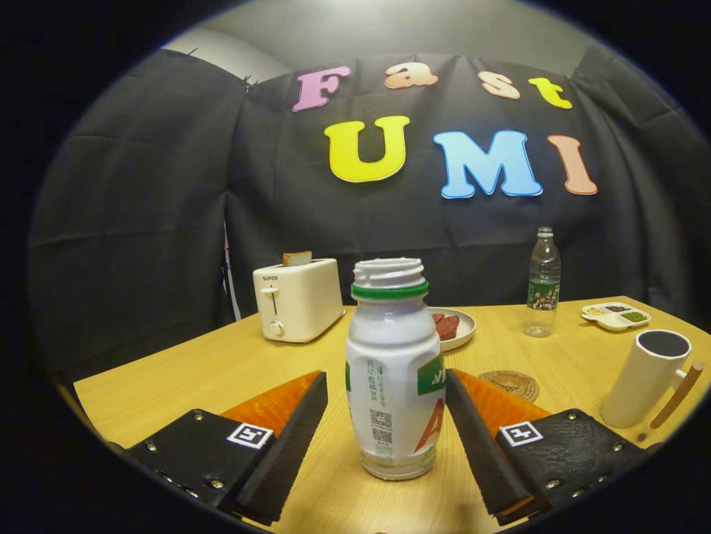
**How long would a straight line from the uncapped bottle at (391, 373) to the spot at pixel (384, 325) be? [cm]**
2.6 centimeters

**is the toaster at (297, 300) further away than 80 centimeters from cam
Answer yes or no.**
no

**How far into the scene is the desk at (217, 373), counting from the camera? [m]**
0.297 meters

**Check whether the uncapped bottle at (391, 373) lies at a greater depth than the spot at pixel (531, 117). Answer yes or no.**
no

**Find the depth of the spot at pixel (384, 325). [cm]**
10.6 centimeters

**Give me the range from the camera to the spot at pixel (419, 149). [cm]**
74.6 centimeters

